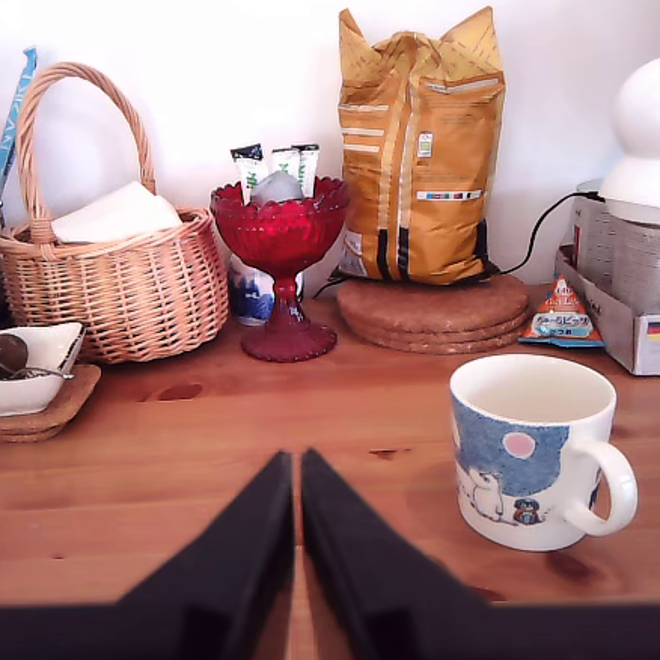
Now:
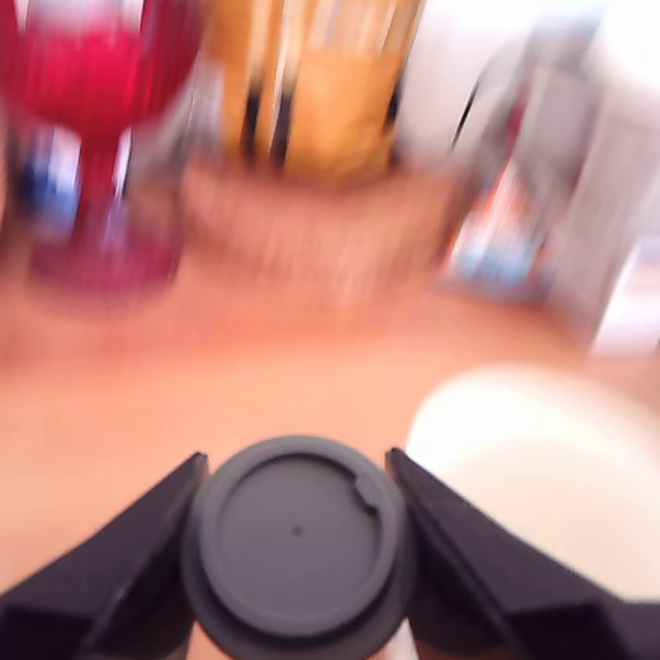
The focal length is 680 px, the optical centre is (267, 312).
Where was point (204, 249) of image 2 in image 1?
[353, 328]
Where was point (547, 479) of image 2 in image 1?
[538, 413]
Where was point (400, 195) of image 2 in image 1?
[491, 291]
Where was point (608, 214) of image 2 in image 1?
[632, 292]
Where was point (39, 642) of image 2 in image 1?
on the gripper
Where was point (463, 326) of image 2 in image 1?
hidden
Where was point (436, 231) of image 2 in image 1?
[517, 314]
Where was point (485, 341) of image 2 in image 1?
hidden
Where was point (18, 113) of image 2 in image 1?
[244, 246]
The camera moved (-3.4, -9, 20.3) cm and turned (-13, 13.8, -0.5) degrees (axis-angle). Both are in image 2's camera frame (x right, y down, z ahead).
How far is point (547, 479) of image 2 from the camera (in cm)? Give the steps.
In image 1: (538, 413)
Lens distortion: small
With the camera's turn undone = (538, 413) rotated by (13, -13.8, 0.5) degrees = (360, 257)
Disparity in y = 257 − 479 = -222 px
Pixels from centre = 257 − 312 = -55 px
Depth = (focal length × move down − pixels from centre × move ahead) ÷ disparity = (680 × (-9) − (-55) × 20.3) ÷ (-222) = (-6120 − (-1116.5)) ÷ (-222) = -5003.5 ÷ (-222) = 22.5 cm
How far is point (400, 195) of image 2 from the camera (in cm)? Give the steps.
In image 1: (491, 291)
Lens distortion: small
With the camera's turn undone = (491, 291) rotated by (13, -13.8, 0.5) degrees = (324, 138)
Disparity in x = 324 − 400 = -76 px
Pixels from centre = 324 − 267 = 57 px
Depth = (focal length × move right − pixels from centre × move ahead) ÷ disparity = (680 × (-3.4) − 57 × 20.3) ÷ (-76) = (-2312 − 1157.1) ÷ (-76) = -3469.1 ÷ (-76) = 45.6 cm
